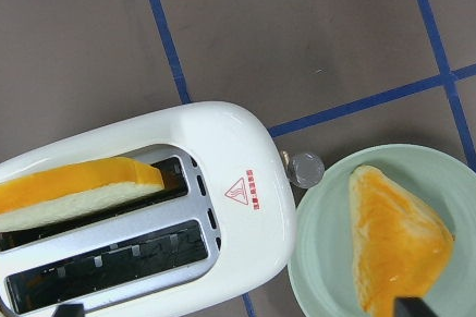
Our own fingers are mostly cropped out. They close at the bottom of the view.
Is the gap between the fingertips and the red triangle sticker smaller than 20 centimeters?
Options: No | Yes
Yes
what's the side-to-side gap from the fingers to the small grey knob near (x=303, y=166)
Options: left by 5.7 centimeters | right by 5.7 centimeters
right by 5.7 centimeters
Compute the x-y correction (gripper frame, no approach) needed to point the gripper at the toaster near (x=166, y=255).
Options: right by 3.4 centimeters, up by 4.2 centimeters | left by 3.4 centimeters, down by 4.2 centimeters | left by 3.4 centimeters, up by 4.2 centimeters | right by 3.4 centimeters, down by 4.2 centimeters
left by 3.4 centimeters, down by 4.2 centimeters
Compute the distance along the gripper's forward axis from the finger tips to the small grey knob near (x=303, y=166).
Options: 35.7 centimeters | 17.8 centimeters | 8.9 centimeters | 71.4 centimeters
17.8 centimeters
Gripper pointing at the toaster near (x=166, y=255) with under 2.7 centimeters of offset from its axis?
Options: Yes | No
No
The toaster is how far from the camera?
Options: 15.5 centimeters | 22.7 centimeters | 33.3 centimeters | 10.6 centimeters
33.3 centimeters
